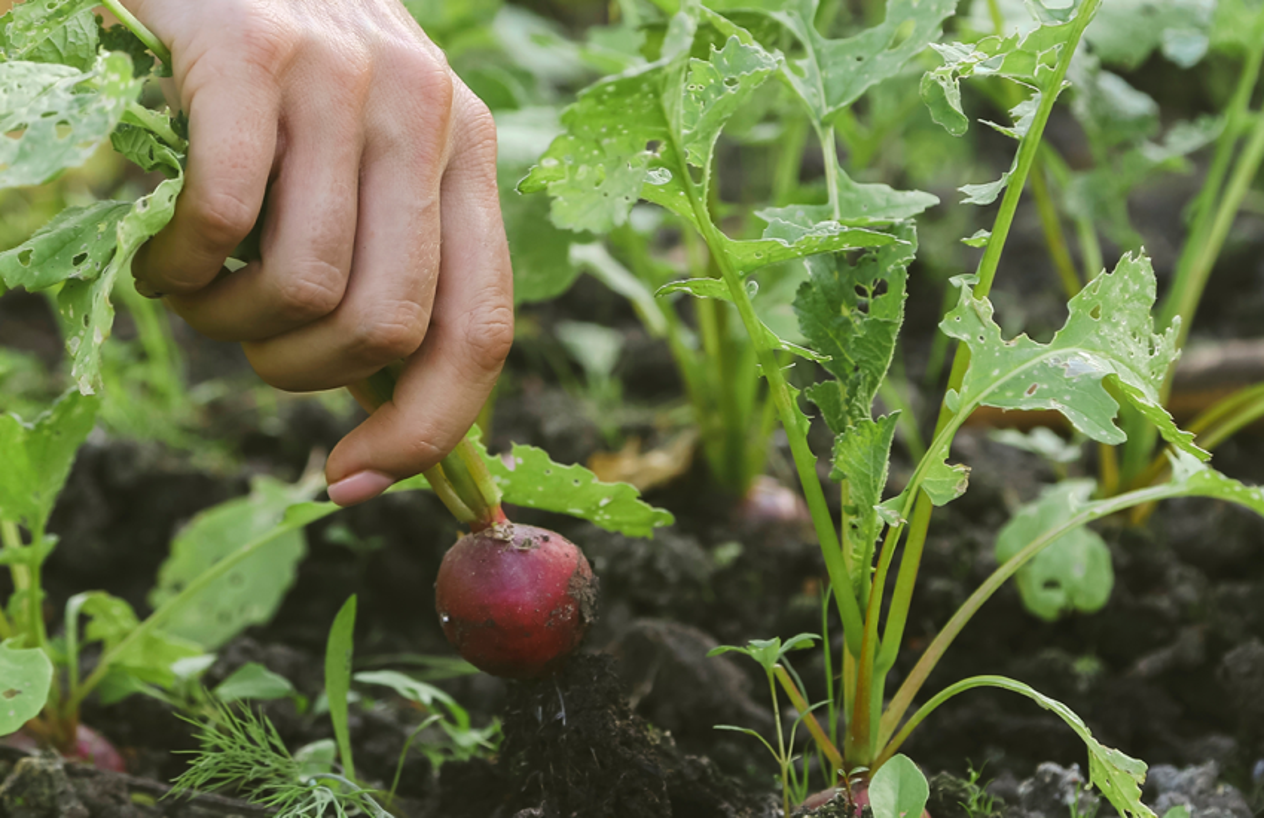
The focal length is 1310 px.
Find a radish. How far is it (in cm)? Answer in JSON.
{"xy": [498, 570], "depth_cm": 30.5}
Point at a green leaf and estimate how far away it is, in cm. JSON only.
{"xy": [1077, 357], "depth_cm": 29.0}
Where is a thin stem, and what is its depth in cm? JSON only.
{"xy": [788, 420], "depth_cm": 30.3}
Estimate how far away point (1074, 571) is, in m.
0.398
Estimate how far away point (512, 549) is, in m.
0.308
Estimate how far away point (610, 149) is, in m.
0.266
